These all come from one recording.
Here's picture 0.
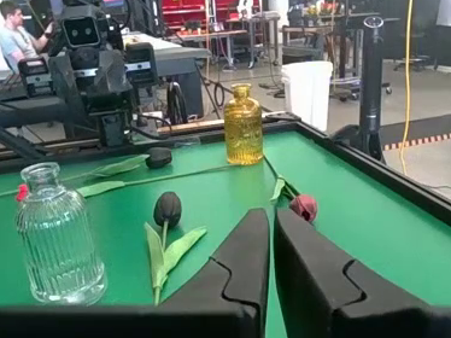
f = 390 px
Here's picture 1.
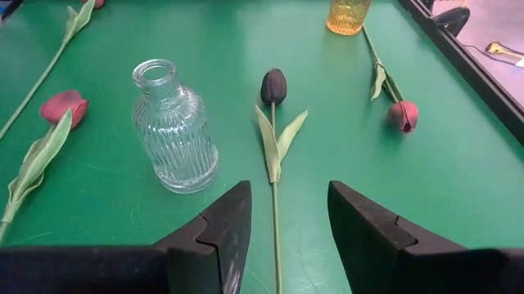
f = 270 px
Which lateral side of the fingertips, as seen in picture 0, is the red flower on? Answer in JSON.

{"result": "right"}

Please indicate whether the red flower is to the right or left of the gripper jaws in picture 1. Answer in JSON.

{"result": "left"}

